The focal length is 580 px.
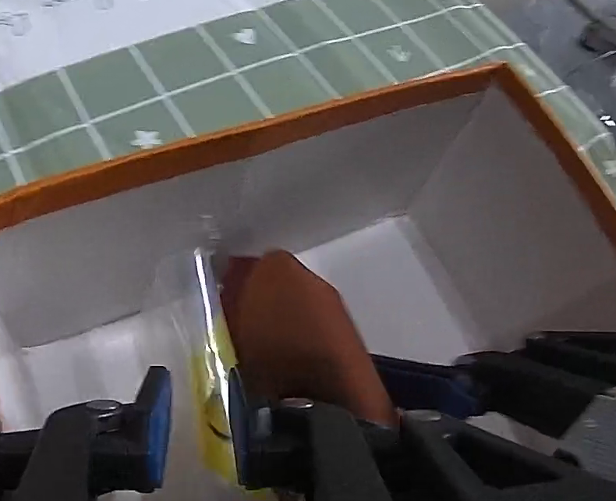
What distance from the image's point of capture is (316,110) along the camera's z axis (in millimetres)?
175

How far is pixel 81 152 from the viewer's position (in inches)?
11.00

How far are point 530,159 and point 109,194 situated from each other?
161 mm

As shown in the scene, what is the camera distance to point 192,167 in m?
0.167

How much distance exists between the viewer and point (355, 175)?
0.233 meters

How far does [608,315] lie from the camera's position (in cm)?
20.7

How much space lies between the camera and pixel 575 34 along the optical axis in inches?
45.84

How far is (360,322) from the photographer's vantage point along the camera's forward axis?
0.269m

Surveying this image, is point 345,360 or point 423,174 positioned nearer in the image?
point 345,360

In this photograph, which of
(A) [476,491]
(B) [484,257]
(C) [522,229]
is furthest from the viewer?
(B) [484,257]

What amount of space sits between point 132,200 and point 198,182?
0.021 m

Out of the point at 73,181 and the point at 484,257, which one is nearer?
the point at 73,181

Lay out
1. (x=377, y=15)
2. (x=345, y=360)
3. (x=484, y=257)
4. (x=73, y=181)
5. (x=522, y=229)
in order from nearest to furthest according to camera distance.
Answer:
(x=73, y=181) < (x=345, y=360) < (x=522, y=229) < (x=484, y=257) < (x=377, y=15)

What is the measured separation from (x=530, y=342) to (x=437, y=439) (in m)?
0.101

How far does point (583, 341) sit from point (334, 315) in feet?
0.270

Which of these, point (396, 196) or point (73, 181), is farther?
point (396, 196)

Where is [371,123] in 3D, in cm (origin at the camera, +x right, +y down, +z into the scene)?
(2.3, -4.4, 20.0)

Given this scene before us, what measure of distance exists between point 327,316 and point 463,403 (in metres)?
0.053

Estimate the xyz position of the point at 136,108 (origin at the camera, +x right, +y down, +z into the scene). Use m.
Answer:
(-0.092, -0.078, 0.301)

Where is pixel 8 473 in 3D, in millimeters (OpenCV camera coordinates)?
(-47, 37, 81)

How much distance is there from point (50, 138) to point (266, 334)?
0.556ft

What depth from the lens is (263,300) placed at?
0.200 metres

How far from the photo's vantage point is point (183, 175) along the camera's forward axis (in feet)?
0.549
